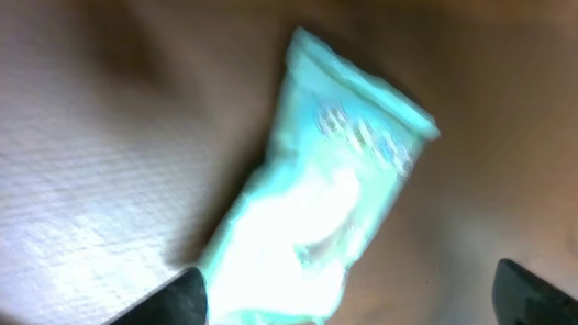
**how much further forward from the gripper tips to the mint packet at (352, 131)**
Close to 86 mm.

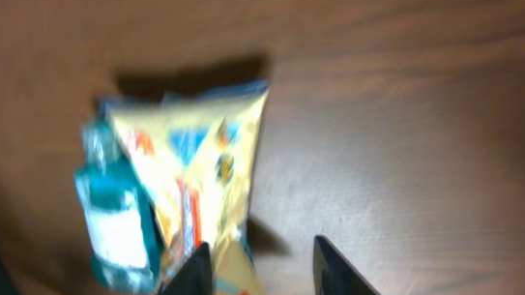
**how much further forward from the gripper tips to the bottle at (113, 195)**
Close to 158 mm.

